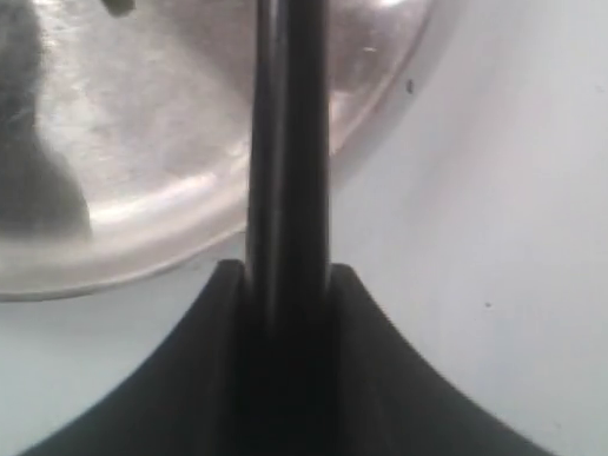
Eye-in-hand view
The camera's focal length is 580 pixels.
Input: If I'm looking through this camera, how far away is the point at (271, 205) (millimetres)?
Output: 99 millimetres
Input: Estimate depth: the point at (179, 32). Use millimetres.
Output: 186 millimetres
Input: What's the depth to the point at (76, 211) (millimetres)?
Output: 187 millimetres
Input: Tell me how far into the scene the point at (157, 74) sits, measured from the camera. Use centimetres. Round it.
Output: 19 centimetres
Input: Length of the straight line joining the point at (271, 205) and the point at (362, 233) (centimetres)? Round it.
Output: 10 centimetres
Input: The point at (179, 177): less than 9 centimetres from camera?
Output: No
